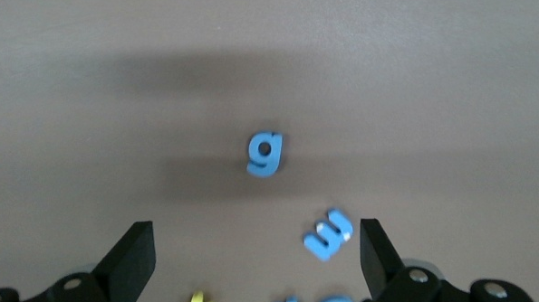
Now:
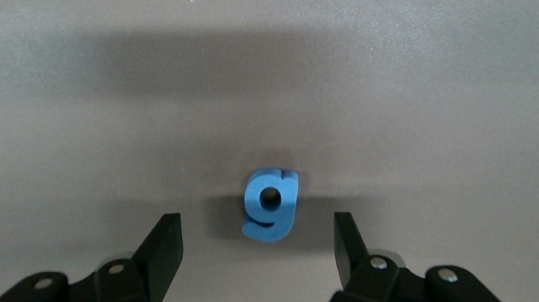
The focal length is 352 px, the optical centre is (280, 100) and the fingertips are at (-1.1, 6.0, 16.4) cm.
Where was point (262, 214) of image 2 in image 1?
[259, 158]
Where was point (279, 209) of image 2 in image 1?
[270, 155]
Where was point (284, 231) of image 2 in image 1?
[273, 170]
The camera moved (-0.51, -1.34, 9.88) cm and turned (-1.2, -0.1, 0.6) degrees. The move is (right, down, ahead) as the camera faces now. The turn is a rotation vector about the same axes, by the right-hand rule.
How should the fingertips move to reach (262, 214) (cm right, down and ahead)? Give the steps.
In image 1: (259, 158)
Lens distortion: small
Without the rotation = (259, 158) rotated by (1.2, 0.1, -0.6) degrees = (260, 151)
Disparity in y = 151 - 214 = -63 px
Pixels from centre = 151 - 100 = 51 px
Depth = (focal length × move down - pixels from centre × move ahead) / disparity = (352 × (-1.34) - 51 × 9.88) / (-63) = (-471.68 - 503.88) / (-63) = -975.56 / (-63) = 15.5 cm
Right of the camera = (x - centre x) × depth / focal length = (262 - 280) × 15.5 / 352 = -0.8 cm
Down from the camera = (y - centre y) × depth / focal length = (214 - 100) × 15.5 / 352 = 5.0 cm
From the fingertips = (right, down, depth) - fingertips = (-0.8, 5.0, 15.5) - (-1.1, 6.0, 16.4) = (0.3, -1.0, -0.9) cm
Between the fingers? yes
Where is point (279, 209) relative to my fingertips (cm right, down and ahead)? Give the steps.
In image 1: (270, 155)
Lens distortion: small
Without the rotation = (270, 155) rotated by (1.2, 0.1, -0.6) degrees = (271, 148)
Disparity in y = 148 - 209 = -61 px
Pixels from centre = 148 - 100 = 48 px
Depth = (focal length × move down - pixels from centre × move ahead) / disparity = (352 × (-1.34) - 48 × 9.88) / (-61) = (-471.68 - 474.24) / (-61) = -945.92 / (-61) = 15.5 cm
Right of the camera = (x - centre x) × depth / focal length = (279 - 280) × 15.5 / 352 = 0.0 cm
Down from the camera = (y - centre y) × depth / focal length = (209 - 100) × 15.5 / 352 = 4.8 cm
From the fingertips = (right, down, depth) - fingertips = (0.0, 4.8, 15.5) - (-1.1, 6.0, 16.4) = (1.1, -1.2, -0.9) cm
Between the fingers? maybe
